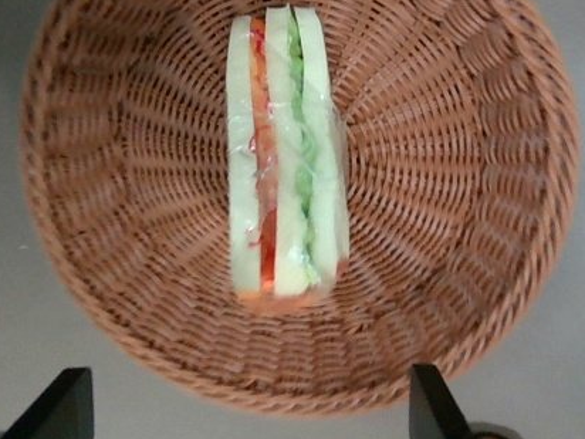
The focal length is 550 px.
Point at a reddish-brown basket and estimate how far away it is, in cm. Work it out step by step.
Pixel: (455, 97)
Edges: (23, 142), (577, 142)
Size in the image = 577 - 23 = 554 px
True size ~ 28.5 cm
Distance = focal length * true size / size in the image = 550 * 28.5 / 554 = 28.3 cm
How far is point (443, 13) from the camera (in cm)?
29.3
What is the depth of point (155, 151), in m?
0.324
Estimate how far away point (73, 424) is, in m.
0.128
